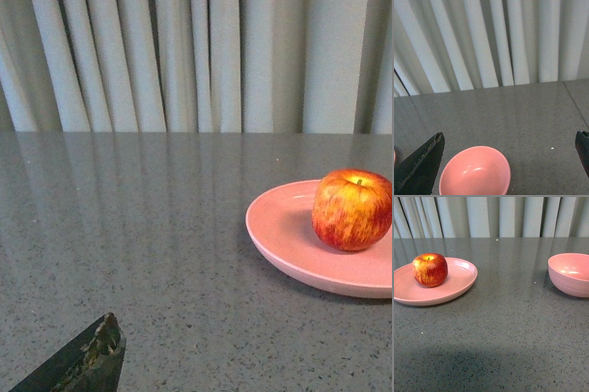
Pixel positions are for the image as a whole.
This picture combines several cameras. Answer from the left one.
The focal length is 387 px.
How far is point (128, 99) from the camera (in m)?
0.690
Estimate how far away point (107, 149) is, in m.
0.637
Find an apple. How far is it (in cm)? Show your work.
Pixel: (354, 209)
Edges: (345, 250), (361, 170)
Size in pixels = √((361 - 345)² + (250 - 170)²) = 82 px
Real size ≈ 7.1 cm
Distance = focal length × real size / size in pixels = 387 × 7.1 / 82 = 33.5 cm
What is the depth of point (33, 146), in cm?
65.3
